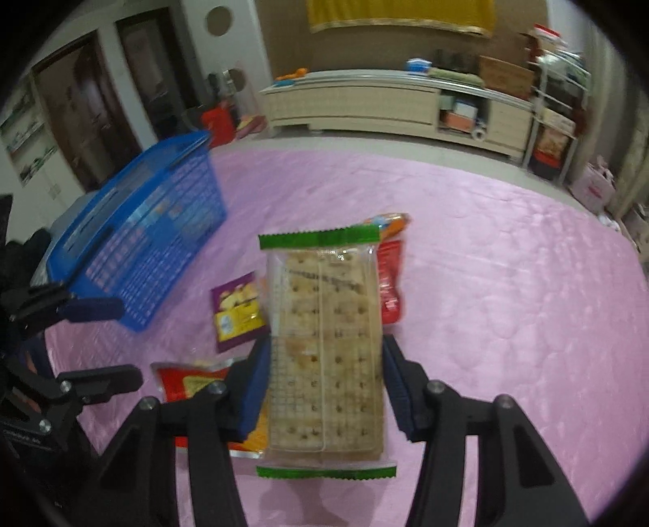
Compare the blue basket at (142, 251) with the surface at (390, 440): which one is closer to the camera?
The surface at (390, 440).
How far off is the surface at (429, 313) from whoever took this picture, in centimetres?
21 centimetres.
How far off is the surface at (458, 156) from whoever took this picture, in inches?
45 inches.
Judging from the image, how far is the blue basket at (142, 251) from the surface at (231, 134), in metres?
1.93 metres.
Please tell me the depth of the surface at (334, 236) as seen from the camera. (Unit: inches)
5 inches.
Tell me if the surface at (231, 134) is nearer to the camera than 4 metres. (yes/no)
Yes.
